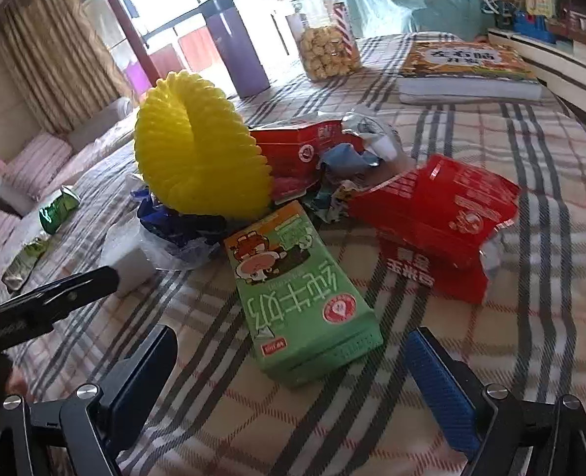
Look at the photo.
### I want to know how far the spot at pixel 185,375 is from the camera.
0.15 metres

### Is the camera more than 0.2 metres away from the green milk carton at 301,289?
Nope

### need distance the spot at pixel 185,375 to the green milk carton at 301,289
0.09 metres

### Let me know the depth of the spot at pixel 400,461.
0.09 metres

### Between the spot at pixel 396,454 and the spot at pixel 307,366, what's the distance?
0.05 metres

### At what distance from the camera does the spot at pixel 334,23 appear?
0.35 metres

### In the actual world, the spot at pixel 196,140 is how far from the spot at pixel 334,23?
0.36 metres

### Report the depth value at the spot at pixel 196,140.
0.14 metres

